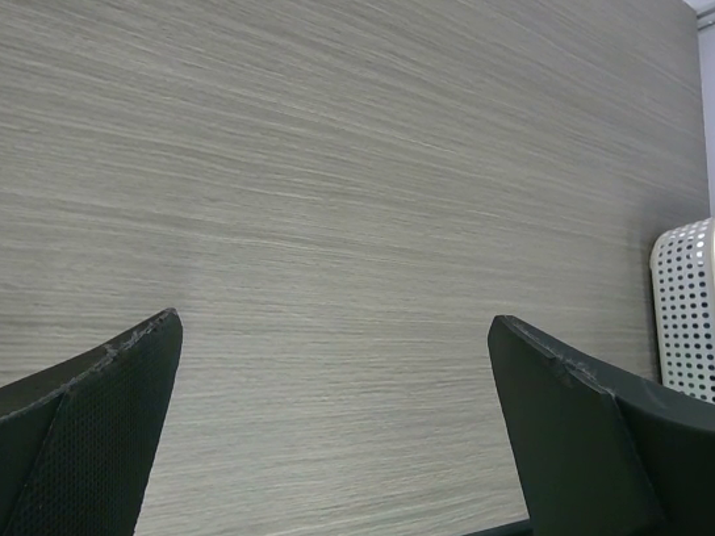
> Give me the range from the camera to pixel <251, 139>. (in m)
0.358 m
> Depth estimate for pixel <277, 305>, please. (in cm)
35.9 cm
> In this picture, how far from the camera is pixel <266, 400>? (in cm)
34.8 cm
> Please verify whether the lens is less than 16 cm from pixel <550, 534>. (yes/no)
yes
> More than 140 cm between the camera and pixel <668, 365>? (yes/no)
no
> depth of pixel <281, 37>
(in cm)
37.9 cm
